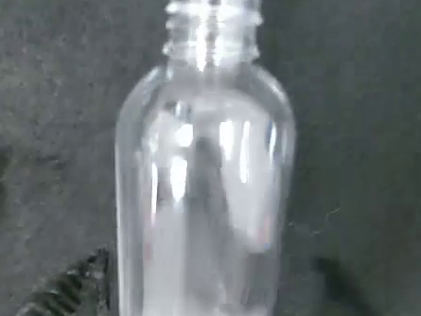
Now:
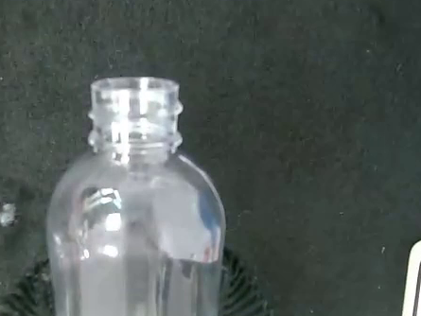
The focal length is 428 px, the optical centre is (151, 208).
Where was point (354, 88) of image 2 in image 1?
out of view
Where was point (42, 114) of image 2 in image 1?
[42, 36]
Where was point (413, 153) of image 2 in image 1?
out of view
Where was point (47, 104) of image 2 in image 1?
[52, 19]
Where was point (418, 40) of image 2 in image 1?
out of view
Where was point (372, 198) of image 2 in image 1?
out of view
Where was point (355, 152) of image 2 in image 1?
out of view
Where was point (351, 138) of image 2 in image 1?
out of view
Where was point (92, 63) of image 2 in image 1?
out of view
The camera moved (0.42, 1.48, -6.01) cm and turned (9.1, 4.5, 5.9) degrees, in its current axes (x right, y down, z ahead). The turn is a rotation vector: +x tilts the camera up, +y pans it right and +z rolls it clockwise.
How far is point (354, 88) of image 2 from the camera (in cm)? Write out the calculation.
Match in image 1: out of view, so can't triangulate
Depth by eye: about 18.2 cm
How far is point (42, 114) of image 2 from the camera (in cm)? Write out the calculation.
Match in image 1: (42, 36)
Lens distortion: small
Corrected for the turn = (42, 36) rotated by (-9.1, -4.5, -5.9) degrees = (-2, 121)
Parallax in x = -2 - 42 = -44 px
Pixels from centre = -2 - 151 = -153 px
Depth = (focal length * move right - pixels from centre * move ahead) / parallax = (428 * 0.42 - (-153) * (-6.01)) / (-44) = (179.76 - 919.53) / (-44) = -739.77 / (-44) = 16.8 cm
